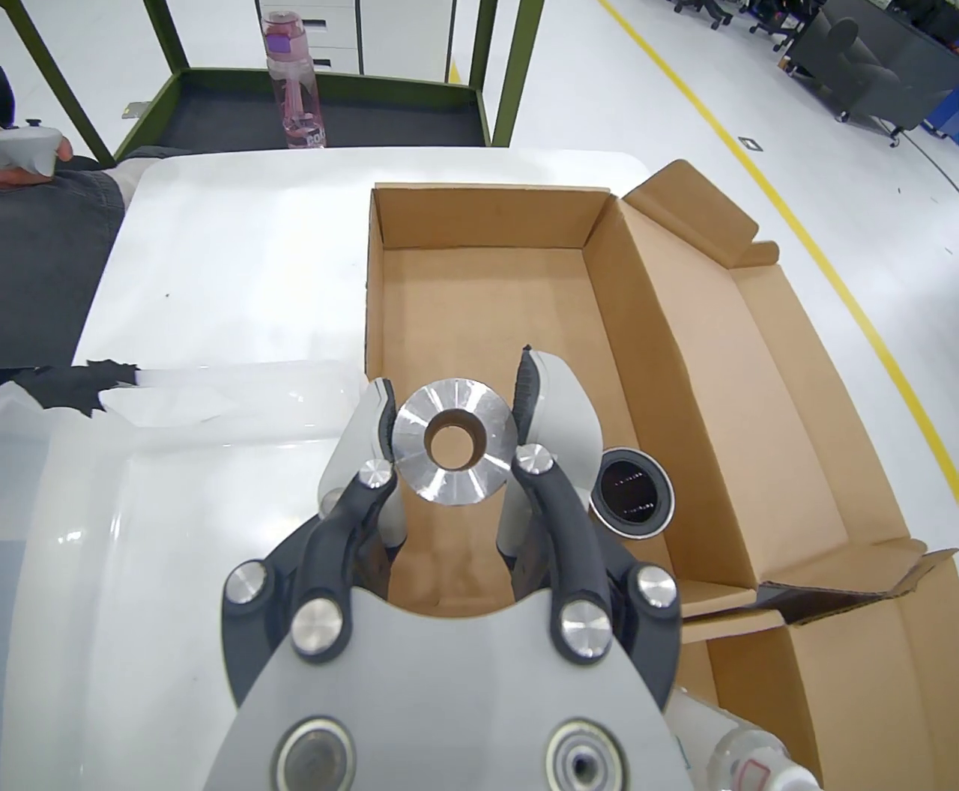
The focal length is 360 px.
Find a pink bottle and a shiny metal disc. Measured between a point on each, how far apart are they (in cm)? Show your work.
Pink bottle: pixel (285, 34), depth ≈ 50.8 cm
Shiny metal disc: pixel (417, 465), depth ≈ 11.0 cm
Gap in the image plane ≈ 61.6 cm
Depth gap = 50.8 - 11.0 = 39.8 cm
Total distance = sqrt(gap in the image plane^2 + depth gap^2) = sqrt(61.6^2 + 39.8^2) = 73.3 cm
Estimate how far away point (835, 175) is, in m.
1.804
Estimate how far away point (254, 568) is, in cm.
7.1
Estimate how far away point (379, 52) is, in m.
1.461
